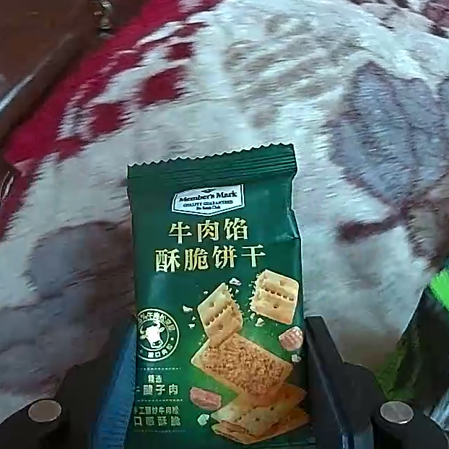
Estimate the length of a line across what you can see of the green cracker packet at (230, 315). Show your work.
Physical size ≈ 4.4 cm
Opposite edges: (137, 323), (302, 309)
Size in the image = √((302 - 137)² + (323 - 309)²) = 166 px
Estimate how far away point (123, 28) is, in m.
0.296
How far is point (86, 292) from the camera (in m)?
0.174
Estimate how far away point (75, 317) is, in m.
0.168
